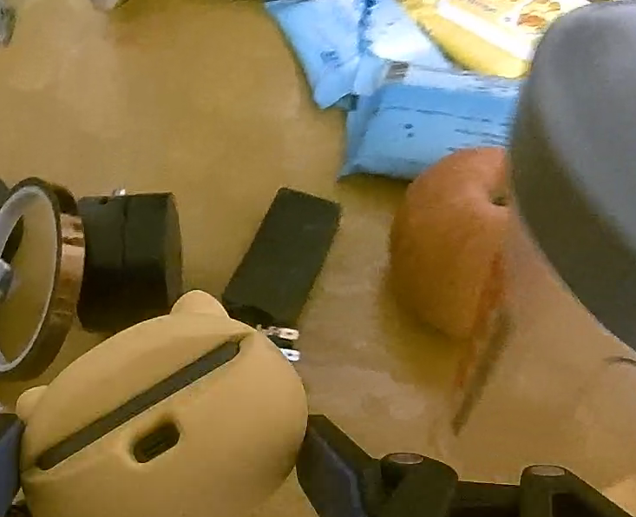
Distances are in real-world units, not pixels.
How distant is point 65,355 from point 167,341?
0.550 ft

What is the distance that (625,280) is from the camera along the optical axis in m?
0.101

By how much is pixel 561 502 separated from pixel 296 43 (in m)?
0.340

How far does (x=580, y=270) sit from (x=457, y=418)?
0.367 feet

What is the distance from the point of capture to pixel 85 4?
43.8 cm

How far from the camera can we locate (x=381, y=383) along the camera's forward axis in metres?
0.268

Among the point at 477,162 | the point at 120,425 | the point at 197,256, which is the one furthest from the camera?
the point at 197,256

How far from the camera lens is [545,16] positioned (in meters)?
0.347

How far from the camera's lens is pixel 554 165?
110 millimetres

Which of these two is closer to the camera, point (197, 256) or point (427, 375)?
point (427, 375)

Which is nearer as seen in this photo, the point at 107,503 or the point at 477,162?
the point at 107,503

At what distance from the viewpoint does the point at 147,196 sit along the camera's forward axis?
0.254m

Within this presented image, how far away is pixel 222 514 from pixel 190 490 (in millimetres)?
10

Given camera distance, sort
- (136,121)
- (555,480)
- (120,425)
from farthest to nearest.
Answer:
1. (136,121)
2. (120,425)
3. (555,480)

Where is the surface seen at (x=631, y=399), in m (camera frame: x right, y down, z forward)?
(0.071, 0.029, 0.130)

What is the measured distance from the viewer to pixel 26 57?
0.400 meters

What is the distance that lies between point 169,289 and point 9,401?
0.302 ft

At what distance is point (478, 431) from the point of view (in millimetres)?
196

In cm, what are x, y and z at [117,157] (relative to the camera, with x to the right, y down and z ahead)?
(-10.8, -5.6, 34.2)

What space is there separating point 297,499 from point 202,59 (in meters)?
0.273

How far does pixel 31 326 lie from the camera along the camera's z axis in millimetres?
265

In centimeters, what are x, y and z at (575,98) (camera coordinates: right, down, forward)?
(4.8, -2.9, 11.1)

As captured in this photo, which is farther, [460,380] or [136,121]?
[136,121]
